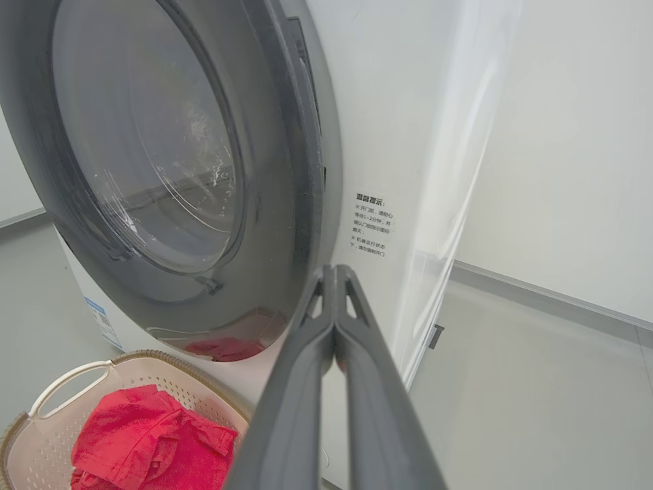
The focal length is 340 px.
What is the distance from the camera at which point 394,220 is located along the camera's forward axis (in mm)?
244

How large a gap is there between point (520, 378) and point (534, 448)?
0.160 metres

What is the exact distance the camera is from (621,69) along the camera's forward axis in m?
0.600

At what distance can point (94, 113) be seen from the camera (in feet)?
1.339

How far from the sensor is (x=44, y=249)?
101.5 cm

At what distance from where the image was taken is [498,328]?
802 mm

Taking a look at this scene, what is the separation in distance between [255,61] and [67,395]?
19.89 inches

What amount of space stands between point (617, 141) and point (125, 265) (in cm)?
86.6

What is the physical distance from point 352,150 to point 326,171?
2.5 centimetres

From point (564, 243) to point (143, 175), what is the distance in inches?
32.67

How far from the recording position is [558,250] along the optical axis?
756mm

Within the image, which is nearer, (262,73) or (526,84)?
(262,73)

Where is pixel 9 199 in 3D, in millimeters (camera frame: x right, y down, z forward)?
(-936, -136, 953)

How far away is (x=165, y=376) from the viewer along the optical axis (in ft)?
1.541

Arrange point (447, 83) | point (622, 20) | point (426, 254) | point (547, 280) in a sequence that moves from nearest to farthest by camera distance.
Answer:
point (447, 83), point (426, 254), point (622, 20), point (547, 280)

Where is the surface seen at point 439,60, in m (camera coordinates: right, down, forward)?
(0.063, -0.104, 0.197)

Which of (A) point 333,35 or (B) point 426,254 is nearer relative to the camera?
(A) point 333,35

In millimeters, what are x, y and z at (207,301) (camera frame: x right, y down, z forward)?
(-126, 60, 348)

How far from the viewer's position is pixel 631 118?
0.616 meters

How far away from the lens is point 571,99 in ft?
2.143

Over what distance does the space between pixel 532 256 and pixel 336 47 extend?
2.489 ft

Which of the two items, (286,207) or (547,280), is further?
(547,280)

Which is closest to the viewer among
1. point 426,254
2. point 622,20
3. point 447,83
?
point 447,83
